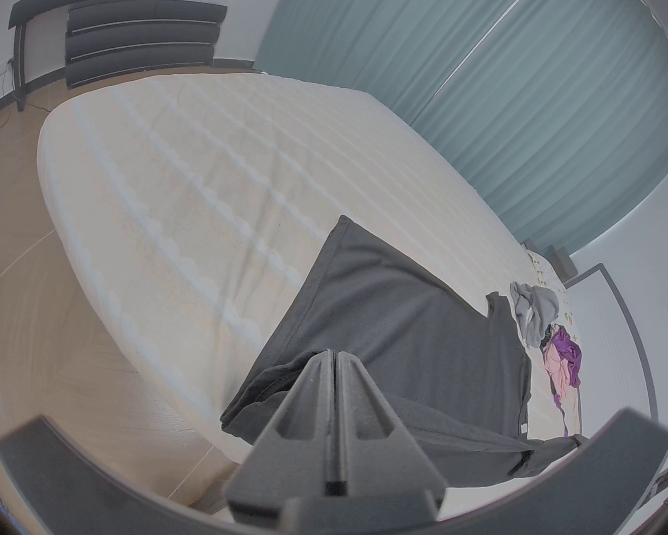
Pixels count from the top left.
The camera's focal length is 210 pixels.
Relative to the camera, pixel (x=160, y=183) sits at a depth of 19.4 cm.
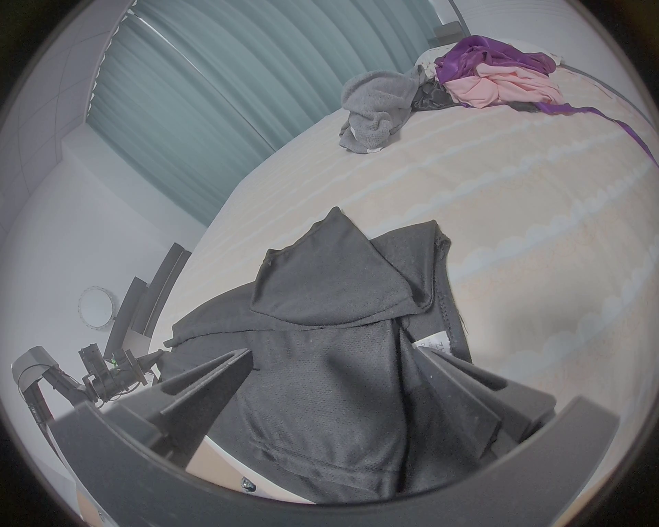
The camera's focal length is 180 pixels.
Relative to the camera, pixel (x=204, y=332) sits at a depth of 27.7 cm.
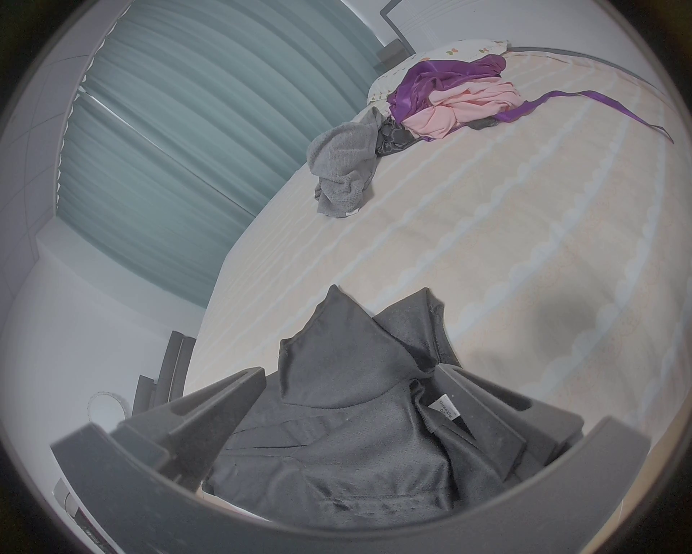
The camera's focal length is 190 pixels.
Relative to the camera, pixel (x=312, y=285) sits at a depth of 31.0 cm.
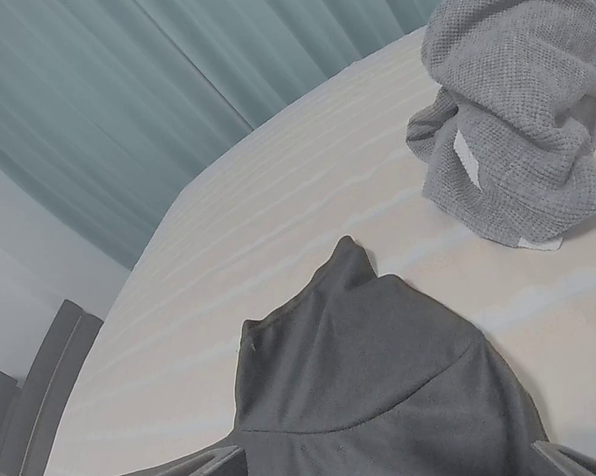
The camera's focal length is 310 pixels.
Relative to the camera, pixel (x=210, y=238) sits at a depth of 58.1 cm.
